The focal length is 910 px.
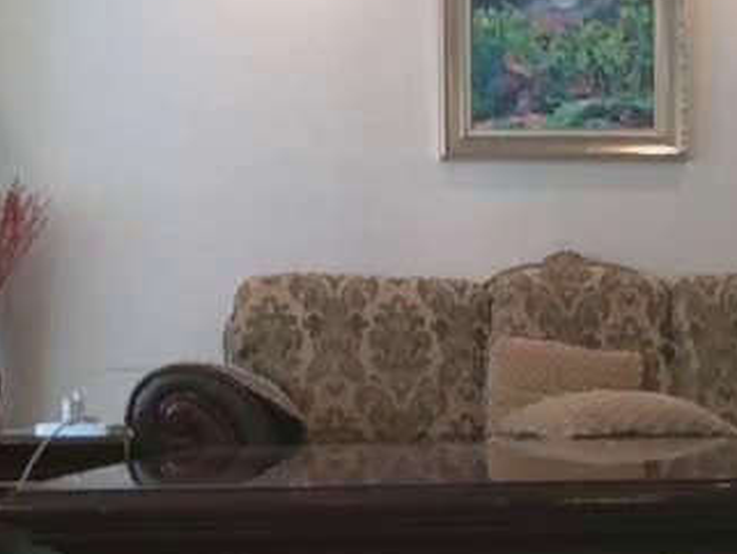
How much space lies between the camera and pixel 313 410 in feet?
8.169

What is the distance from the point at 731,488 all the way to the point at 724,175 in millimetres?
2480

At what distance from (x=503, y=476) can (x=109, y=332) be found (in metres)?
2.345

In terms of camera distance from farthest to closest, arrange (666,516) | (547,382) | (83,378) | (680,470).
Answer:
(83,378) → (547,382) → (680,470) → (666,516)

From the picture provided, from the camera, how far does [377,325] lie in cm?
259.0

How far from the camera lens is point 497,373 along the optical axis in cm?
247.9

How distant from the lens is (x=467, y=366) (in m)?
2.551

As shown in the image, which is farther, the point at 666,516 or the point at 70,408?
the point at 70,408

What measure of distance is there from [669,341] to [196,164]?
1574mm

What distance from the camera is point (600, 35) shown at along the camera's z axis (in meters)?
3.028

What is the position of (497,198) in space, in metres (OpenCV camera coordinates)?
(0.418, -0.247, 2.966)

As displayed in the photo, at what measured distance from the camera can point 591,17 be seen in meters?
3.035

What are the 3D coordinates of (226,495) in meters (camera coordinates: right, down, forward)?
(-0.112, 0.173, 0.704)

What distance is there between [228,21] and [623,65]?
4.241 ft

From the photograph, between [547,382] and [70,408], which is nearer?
[70,408]

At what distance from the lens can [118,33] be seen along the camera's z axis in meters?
3.049

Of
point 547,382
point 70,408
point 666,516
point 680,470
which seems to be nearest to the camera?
point 666,516

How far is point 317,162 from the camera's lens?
2.983 metres

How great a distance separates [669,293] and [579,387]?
1.517ft

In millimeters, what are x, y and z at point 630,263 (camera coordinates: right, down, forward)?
(850, -41, 2929)

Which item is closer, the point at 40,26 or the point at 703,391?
the point at 703,391

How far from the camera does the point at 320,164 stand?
117.39 inches

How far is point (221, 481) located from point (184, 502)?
2.53 inches
